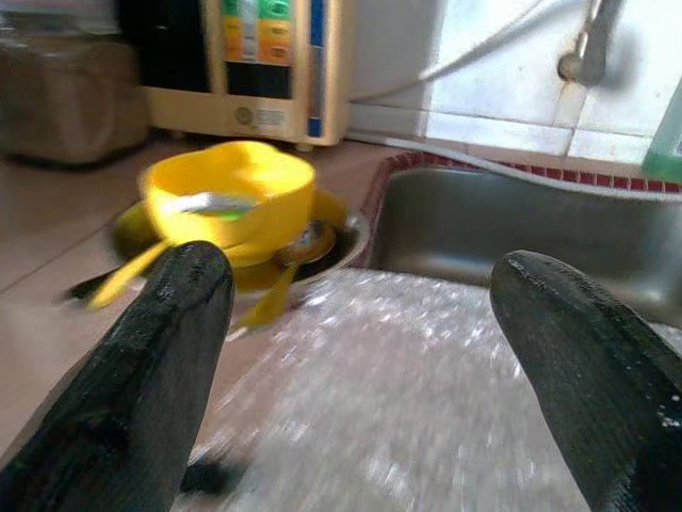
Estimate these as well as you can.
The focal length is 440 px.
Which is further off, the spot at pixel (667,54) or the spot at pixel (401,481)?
spot at pixel (667,54)
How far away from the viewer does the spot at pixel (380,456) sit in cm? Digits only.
16.2
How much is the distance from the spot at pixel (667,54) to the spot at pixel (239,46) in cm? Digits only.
49.6
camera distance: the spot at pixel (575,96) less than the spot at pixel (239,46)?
no
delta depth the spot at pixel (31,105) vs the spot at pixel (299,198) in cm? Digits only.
10.2
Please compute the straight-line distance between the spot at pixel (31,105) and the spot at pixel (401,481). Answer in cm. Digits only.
42.5
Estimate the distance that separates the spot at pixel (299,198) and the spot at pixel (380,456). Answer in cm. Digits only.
16.3
